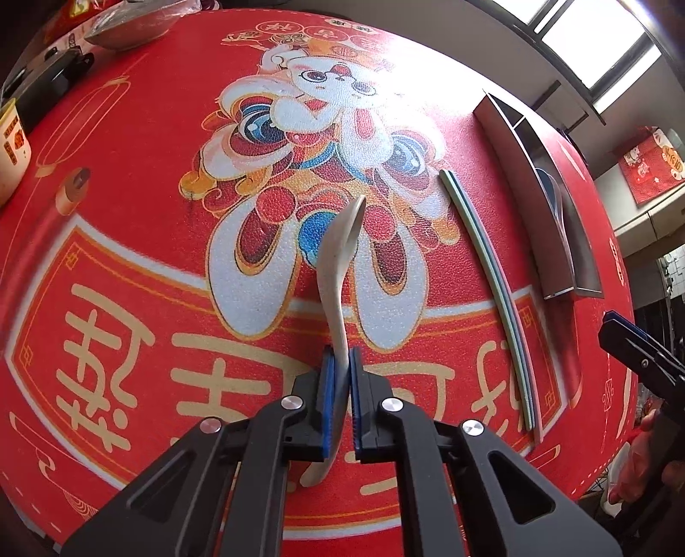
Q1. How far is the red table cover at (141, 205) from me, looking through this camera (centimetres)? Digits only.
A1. 12.4

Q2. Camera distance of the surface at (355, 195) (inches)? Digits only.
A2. 6.5

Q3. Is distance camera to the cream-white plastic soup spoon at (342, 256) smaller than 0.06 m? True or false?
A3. false

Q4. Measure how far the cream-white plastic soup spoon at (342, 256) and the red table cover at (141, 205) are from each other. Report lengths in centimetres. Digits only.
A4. 13.0

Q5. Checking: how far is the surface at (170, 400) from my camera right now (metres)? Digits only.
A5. 0.101

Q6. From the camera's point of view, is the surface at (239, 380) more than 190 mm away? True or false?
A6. false

